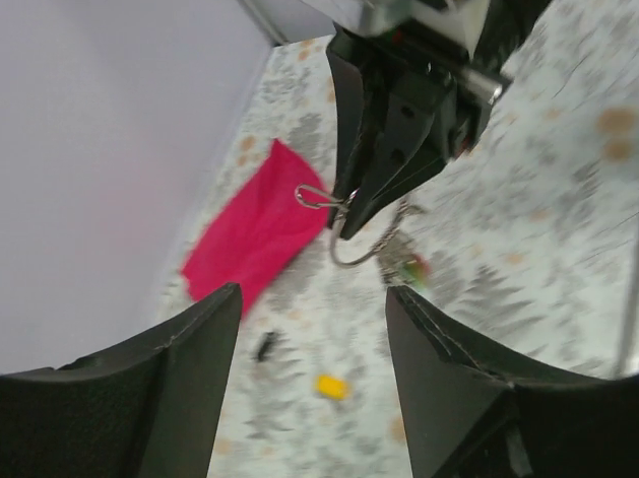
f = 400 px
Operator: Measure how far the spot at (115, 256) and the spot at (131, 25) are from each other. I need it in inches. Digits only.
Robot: 15.9
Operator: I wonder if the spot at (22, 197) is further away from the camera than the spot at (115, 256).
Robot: no
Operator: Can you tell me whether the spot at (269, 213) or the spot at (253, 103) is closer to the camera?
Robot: spot at (269, 213)
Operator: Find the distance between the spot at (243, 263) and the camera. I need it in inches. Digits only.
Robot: 25.3
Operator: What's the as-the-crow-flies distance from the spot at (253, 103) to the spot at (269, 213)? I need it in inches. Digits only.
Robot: 12.7
